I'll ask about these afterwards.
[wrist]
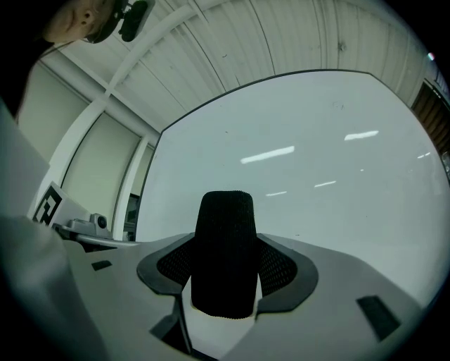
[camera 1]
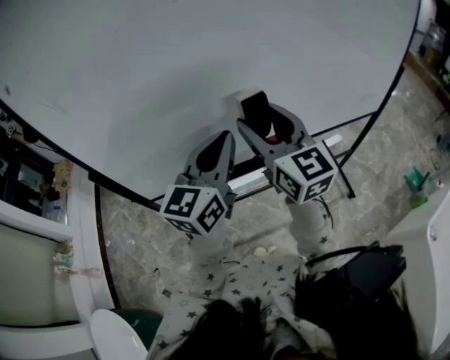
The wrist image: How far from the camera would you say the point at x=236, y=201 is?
Roughly 10.0 centimetres.

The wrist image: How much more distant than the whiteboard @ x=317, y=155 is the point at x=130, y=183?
I'd say 108.4 centimetres.

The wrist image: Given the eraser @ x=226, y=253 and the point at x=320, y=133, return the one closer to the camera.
The eraser @ x=226, y=253 is in front.

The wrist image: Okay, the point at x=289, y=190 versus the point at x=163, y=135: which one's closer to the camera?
I'd say the point at x=289, y=190.

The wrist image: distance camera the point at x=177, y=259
Approximately 6.6 centimetres.

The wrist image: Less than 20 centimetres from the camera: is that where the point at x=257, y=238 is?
Yes.

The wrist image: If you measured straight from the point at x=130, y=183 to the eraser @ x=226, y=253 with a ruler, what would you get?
About 181.6 centimetres apart.

